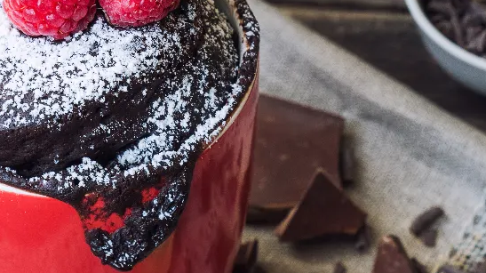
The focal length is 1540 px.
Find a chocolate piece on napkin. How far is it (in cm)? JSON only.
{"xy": [290, 155], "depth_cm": 43.5}
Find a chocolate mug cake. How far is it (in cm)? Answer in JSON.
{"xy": [68, 85], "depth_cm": 31.6}
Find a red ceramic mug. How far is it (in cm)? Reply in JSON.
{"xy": [32, 264], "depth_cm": 33.8}
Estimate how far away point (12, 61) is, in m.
0.319
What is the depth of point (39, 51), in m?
0.320
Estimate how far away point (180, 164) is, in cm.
32.4
